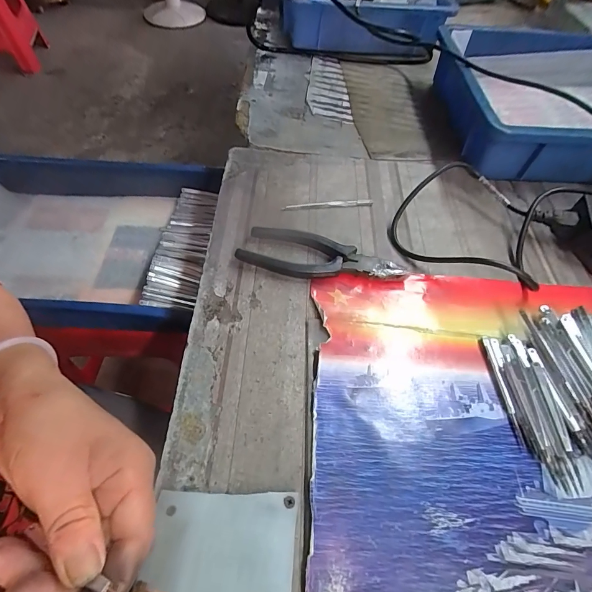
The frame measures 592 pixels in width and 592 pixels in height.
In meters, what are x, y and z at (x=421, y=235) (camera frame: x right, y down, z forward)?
(0.141, -0.068, 0.395)

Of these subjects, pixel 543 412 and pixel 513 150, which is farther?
pixel 513 150

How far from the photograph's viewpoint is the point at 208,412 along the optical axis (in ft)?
0.897

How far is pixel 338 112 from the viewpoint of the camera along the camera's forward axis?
1.670 feet

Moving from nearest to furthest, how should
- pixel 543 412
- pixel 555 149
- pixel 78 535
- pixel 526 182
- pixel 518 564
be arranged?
pixel 78 535, pixel 518 564, pixel 543 412, pixel 555 149, pixel 526 182

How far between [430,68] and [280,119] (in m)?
0.277

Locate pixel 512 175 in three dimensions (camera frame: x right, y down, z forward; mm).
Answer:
(275, -153, 445)

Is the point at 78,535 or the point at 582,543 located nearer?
the point at 78,535

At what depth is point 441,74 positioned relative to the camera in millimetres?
538

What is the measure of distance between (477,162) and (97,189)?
0.583 metres

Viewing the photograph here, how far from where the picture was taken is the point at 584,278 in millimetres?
380

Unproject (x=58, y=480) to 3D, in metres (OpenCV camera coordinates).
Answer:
(-0.120, 0.093, 0.177)

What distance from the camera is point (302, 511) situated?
0.242 meters

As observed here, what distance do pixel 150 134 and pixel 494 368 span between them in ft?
4.932

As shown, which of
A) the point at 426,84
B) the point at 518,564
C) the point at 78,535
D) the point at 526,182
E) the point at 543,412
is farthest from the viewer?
the point at 426,84

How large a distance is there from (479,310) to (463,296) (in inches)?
0.78

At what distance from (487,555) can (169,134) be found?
154.5cm

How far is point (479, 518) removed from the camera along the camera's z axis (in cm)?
24.8

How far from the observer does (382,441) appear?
271 mm

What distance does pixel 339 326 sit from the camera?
320mm

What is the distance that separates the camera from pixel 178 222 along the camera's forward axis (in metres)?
0.530

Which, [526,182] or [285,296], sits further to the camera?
[526,182]

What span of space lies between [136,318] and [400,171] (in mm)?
383
